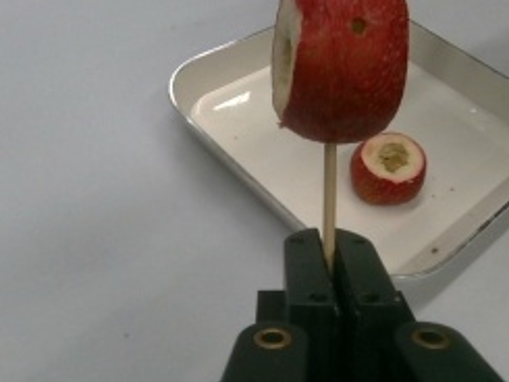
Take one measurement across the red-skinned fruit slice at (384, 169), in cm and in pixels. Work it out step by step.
Physical span ~ 3.0 cm
Edge pixels: (350, 169), (424, 169)
Span in the image = 424 - 350 = 74 px
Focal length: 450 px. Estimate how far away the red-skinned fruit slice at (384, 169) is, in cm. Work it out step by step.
Depth = focal length * physical span / span in the image = 450 * 3.0 / 74 = 18.2 cm
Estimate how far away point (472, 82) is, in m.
0.240
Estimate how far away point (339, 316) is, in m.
0.083
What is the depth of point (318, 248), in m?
0.098
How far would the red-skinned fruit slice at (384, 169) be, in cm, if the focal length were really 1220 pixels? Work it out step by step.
Depth = focal length * physical span / span in the image = 1220 * 3.0 / 74 = 49.5 cm
